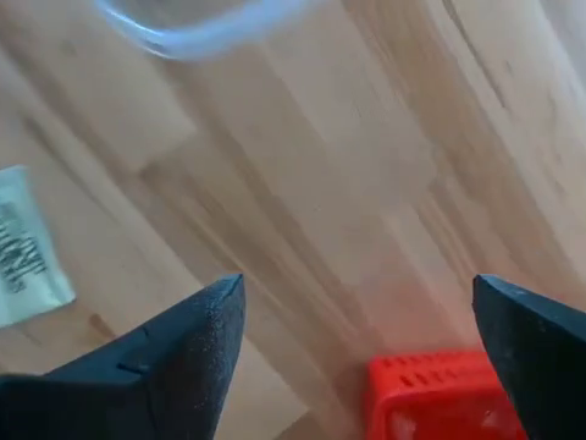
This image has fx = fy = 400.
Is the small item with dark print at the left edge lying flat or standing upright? It is lying flat on the wooden surface.
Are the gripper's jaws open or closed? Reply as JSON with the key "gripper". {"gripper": "open"}
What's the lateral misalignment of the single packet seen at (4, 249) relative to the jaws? 5.9 in to the left
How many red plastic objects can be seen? There is one red plastic object in view.
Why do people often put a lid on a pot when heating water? A lid keeps heat in, so the water boils sooner.
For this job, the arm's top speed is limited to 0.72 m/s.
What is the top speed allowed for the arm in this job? The arm's top speed is limited to 0.72 m/s.
